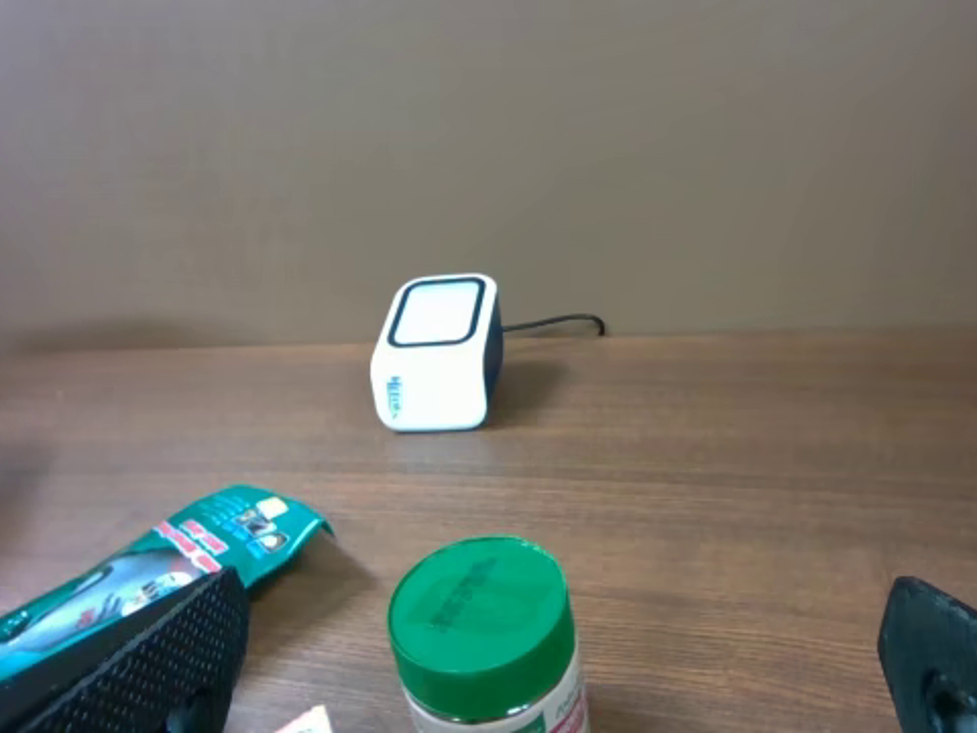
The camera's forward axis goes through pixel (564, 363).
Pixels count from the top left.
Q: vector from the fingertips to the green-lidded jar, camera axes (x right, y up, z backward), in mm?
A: (-28, -53, -132)
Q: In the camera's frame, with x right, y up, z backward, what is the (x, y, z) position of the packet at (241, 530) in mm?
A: (-181, -93, -369)
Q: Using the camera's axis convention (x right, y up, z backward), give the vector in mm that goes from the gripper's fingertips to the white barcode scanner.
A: (-95, 38, -402)
